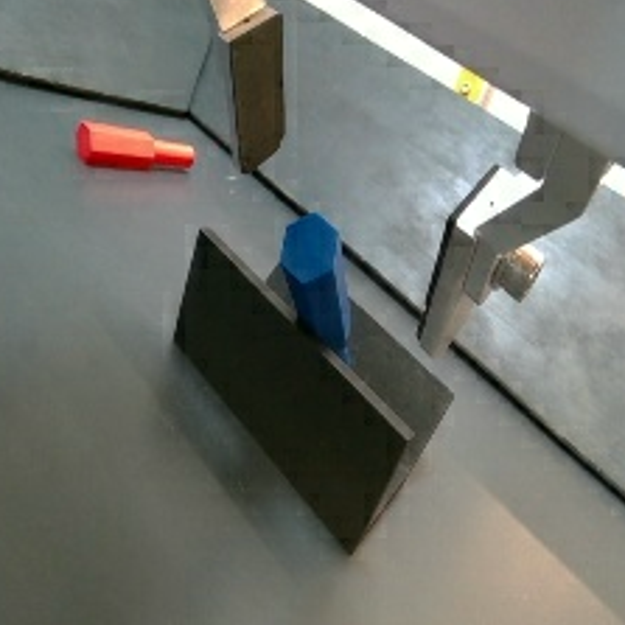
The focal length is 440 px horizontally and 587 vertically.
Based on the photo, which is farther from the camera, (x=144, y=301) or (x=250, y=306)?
(x=144, y=301)

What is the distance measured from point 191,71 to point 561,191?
1.728 ft

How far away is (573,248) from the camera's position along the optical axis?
39.7 centimetres

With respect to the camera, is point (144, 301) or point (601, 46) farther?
point (144, 301)

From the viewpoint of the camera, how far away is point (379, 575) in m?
0.179

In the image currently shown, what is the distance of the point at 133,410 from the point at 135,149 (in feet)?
0.717

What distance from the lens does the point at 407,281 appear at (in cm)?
40.9

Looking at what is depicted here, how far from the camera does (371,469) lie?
0.170 m

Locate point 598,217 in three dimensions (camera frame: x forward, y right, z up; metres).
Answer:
(0.403, 0.264, 0.066)

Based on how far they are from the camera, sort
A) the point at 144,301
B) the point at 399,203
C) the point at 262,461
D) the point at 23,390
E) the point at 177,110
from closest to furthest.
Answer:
the point at 23,390 < the point at 262,461 < the point at 144,301 < the point at 399,203 < the point at 177,110

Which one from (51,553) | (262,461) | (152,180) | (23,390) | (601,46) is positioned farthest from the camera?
(152,180)

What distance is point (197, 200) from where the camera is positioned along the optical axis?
369 millimetres

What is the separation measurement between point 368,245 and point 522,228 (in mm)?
336

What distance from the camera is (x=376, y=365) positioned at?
0.803 ft

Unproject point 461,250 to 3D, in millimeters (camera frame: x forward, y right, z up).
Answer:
(104, 35, 11)

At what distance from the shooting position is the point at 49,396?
0.168 metres

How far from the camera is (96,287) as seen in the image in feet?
0.751

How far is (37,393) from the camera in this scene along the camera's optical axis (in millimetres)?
167

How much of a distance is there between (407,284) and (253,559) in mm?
286

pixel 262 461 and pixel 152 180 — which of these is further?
pixel 152 180

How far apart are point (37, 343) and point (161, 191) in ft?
0.604

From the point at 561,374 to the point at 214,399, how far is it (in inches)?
11.60

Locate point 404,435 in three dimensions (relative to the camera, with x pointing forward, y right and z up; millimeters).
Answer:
(162, 34, -34)
